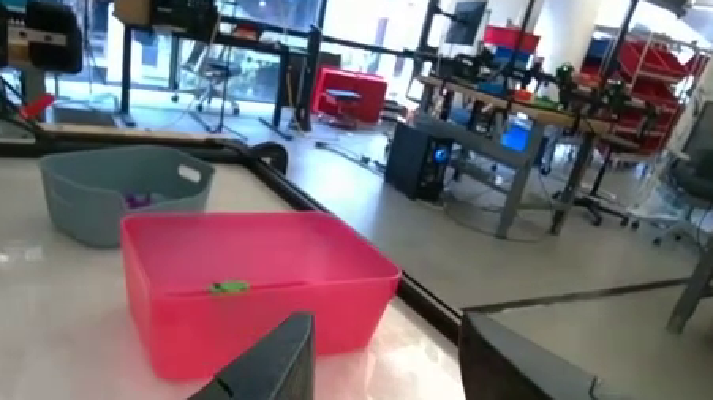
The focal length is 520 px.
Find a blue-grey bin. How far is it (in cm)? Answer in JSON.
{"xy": [117, 179], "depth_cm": 53.4}
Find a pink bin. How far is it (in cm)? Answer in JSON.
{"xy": [313, 271], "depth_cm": 47.3}
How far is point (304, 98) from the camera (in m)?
4.747
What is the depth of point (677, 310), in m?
2.776
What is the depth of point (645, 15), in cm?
404.3
